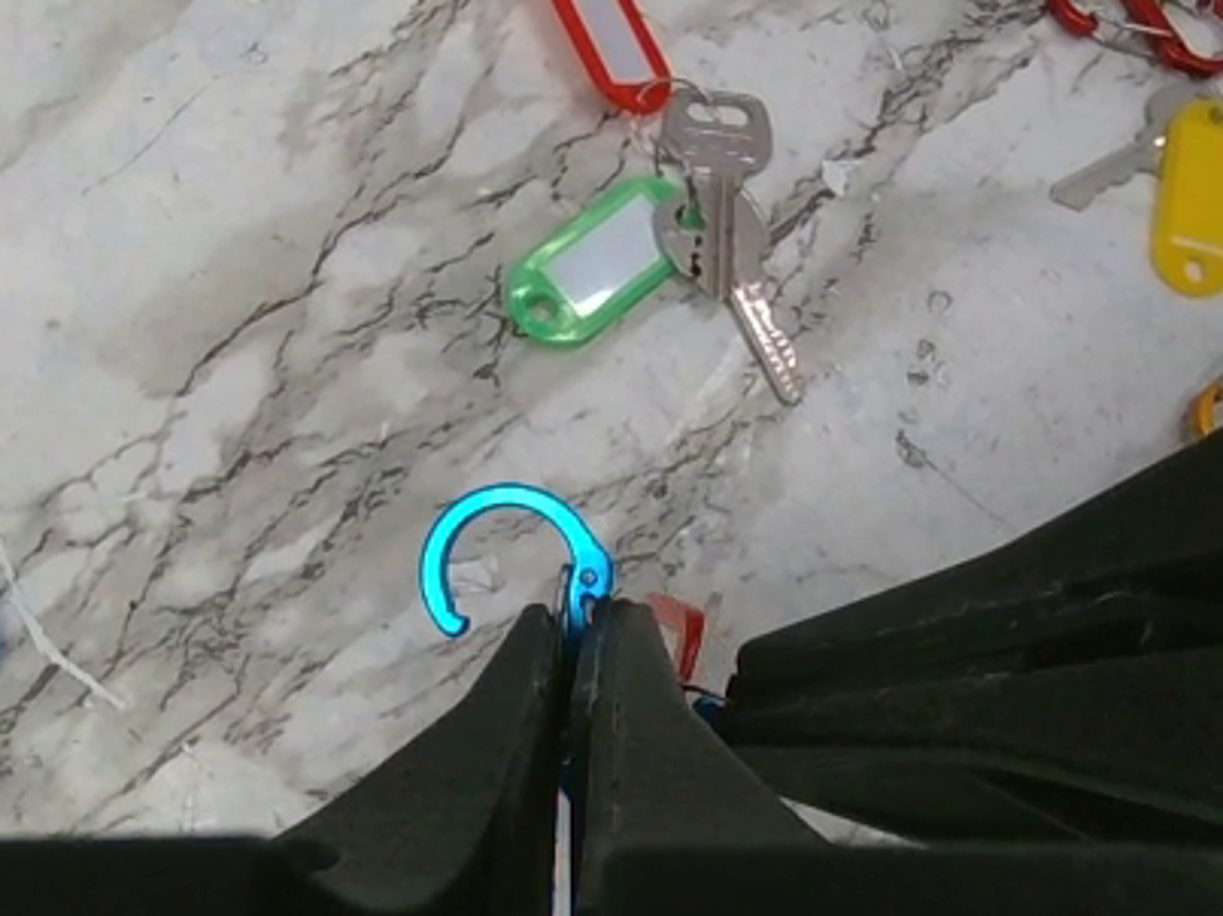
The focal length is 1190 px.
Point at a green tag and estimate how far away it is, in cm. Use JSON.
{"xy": [605, 262], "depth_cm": 25.7}
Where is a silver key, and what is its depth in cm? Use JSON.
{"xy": [1084, 186], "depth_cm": 27.9}
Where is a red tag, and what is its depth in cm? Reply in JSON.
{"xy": [617, 50], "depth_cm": 26.6}
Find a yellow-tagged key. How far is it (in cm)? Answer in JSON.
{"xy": [1212, 141], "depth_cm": 28.3}
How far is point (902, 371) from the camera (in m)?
0.265
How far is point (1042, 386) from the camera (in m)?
0.269
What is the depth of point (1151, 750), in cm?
9.1
